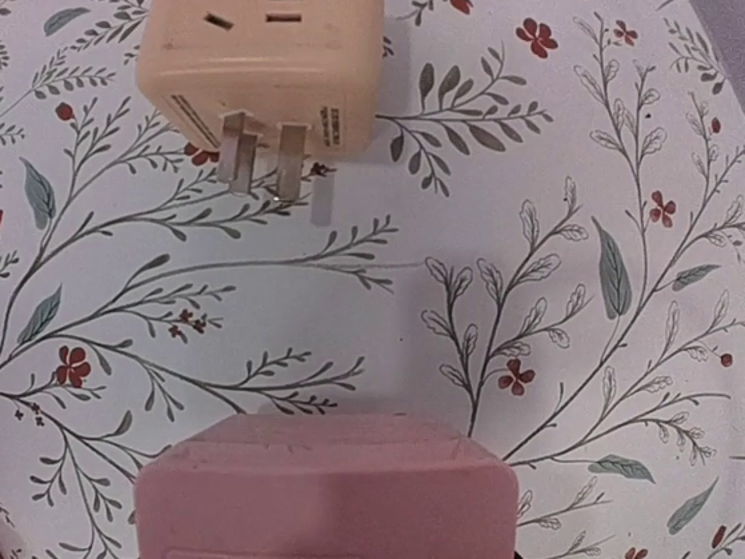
When a scanner sweeps this picture from top to bottom, does it reach the pink cube socket earlier than the cream plug adapter?
Answer:
No
In a nearest-first ordering of the pink cube socket and the cream plug adapter by distance from the camera, would placing the cream plug adapter first be correct or wrong?
Answer:
Wrong
